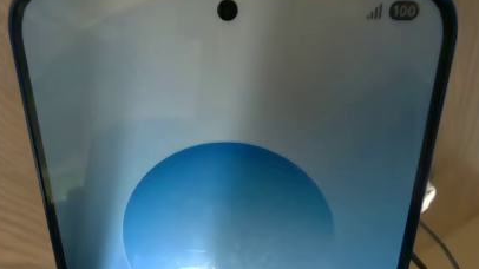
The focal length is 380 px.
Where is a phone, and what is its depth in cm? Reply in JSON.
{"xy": [233, 94], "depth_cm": 6.9}
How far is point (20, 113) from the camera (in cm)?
19.0
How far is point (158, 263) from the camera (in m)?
0.083
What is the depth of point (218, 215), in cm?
7.8
